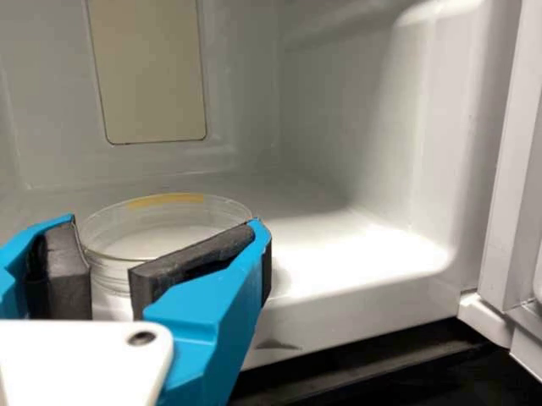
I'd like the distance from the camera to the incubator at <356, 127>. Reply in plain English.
Seen from the camera, the incubator at <356, 127> lies at a depth of 29.1 centimeters.
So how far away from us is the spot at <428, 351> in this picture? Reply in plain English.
In camera coordinates, the spot at <428, 351> has a depth of 21.3 centimeters.
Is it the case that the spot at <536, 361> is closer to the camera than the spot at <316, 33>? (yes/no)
Yes
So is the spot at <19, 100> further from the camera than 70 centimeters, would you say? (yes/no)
No
